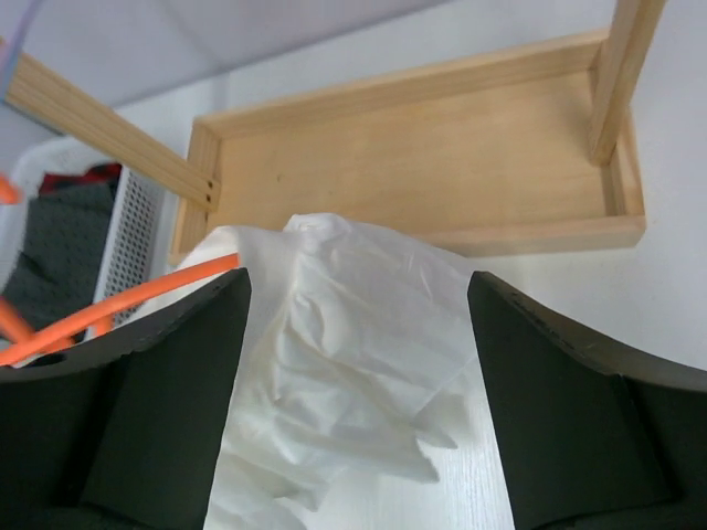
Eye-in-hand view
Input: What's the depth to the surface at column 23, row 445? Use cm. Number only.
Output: 6
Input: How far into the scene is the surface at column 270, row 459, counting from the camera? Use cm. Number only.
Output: 24
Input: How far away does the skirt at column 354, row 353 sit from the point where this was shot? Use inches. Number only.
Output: 9
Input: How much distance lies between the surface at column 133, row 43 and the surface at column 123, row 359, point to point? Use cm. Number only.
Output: 77
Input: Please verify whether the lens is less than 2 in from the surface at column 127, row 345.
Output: nope
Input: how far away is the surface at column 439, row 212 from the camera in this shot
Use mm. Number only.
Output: 530
